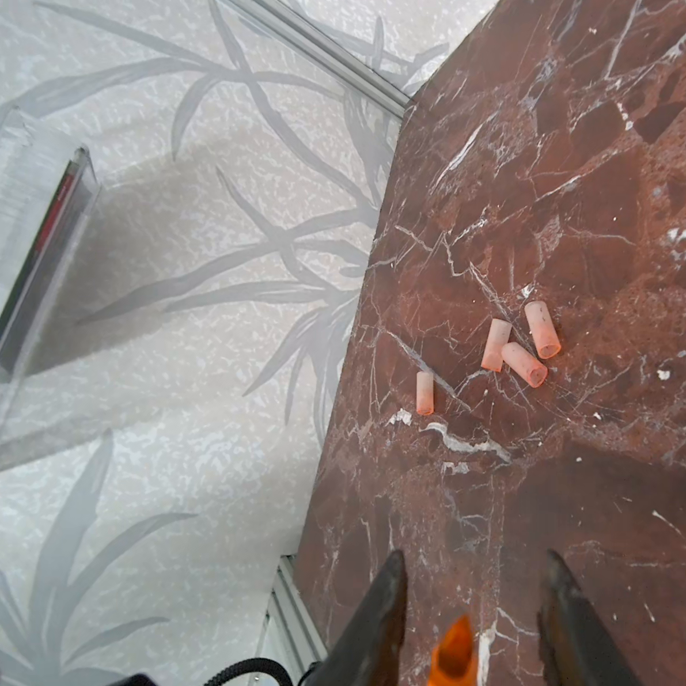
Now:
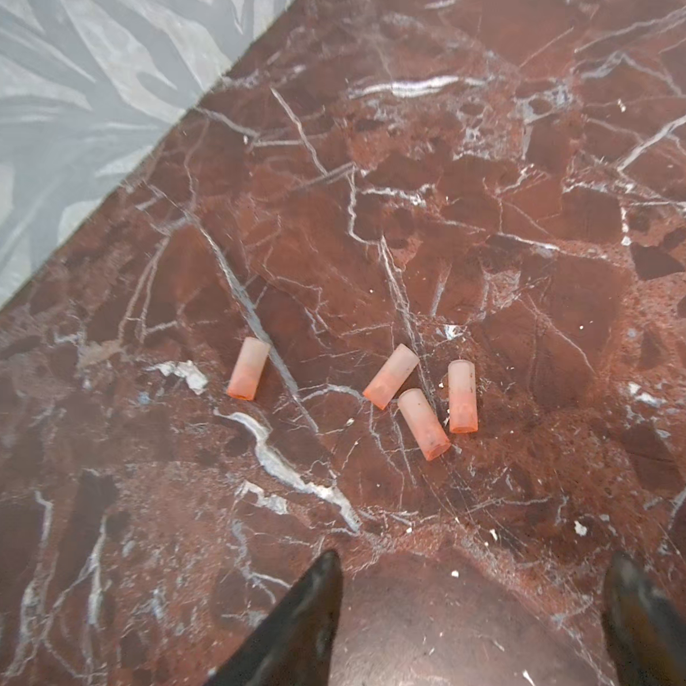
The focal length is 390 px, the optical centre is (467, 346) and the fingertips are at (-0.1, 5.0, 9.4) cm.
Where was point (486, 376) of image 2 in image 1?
[558, 305]
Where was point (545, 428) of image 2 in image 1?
[611, 314]
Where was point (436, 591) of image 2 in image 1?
[570, 478]
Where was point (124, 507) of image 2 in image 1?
[395, 508]
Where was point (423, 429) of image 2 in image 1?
[521, 365]
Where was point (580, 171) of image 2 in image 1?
[577, 107]
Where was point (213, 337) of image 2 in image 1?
[407, 387]
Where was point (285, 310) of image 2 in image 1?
[435, 347]
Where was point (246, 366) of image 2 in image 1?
[422, 390]
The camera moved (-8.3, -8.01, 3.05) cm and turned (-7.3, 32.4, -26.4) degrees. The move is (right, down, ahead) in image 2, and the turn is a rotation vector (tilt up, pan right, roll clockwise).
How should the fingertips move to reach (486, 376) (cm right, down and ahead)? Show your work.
In image 1: (558, 305)
Lens distortion: small
Without the rotation = (558, 305) rotated by (7.3, -32.4, 26.4) degrees = (360, 248)
Shift in y = 248 - 376 = -128 px
Pixels from centre = 248 - 346 = -98 px
Depth = (focal length × move down - pixels from centre × move ahead) / shift = (390 × (-8.01) - (-98) × 3.05) / (-128) = (-3123.9 - (-298.9)) / (-128) = -2825 / (-128) = 22.1 cm
Right of the camera = (x - centre x) × depth / focal length = (486 - 467) × 22.1 / 390 = 1.1 cm
Down from the camera = (y - centre y) × depth / focal length = (376 - 346) × 22.1 / 390 = 1.7 cm
From the fingertips = (right, down, depth) - fingertips = (1.1, 1.7, 22.1) - (-0.1, 5.0, 9.4) = (1.2, -3.3, 12.7) cm
Is that point where the fingertips would close? no
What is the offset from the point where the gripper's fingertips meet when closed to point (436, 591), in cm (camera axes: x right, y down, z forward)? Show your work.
In image 1: (570, 478)
Lens distortion: small
Without the rotation = (570, 478) rotated by (7.3, -32.4, 26.4) degrees = (290, 411)
Shift in y = 411 - 591 = -180 px
Pixels from centre = 411 - 346 = 65 px
Depth = (focal length × move down - pixels from centre × move ahead) / shift = (390 × (-8.01) - 65 × 3.05) / (-180) = (-3123.9 - 198.25) / (-180) = -3322.15 / (-180) = 18.5 cm
Right of the camera ≈ -1.4 cm
Down from the camera ≈ 11.0 cm
From the fingertips = (right, down, depth) - fingertips = (-1.4, 11.0, 18.5) - (-0.1, 5.0, 9.4) = (-1.3, 6.0, 9.1) cm
Is that point where the fingertips would close? no
